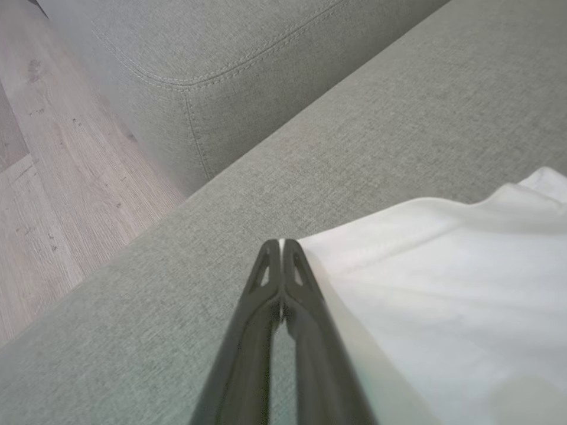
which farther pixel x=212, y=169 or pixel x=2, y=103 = pixel x=2, y=103
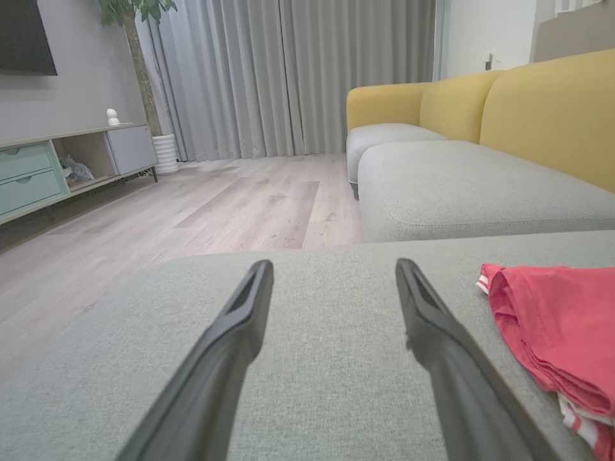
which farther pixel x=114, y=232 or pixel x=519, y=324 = pixel x=114, y=232
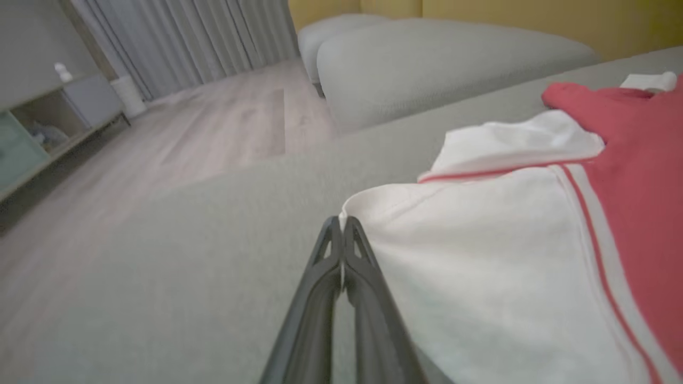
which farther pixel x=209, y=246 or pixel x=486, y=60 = pixel x=486, y=60
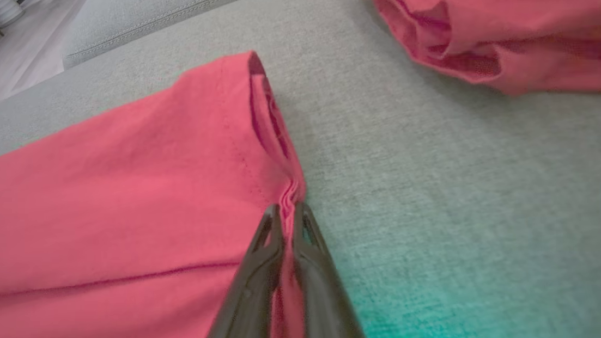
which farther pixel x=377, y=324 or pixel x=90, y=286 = pixel x=90, y=286
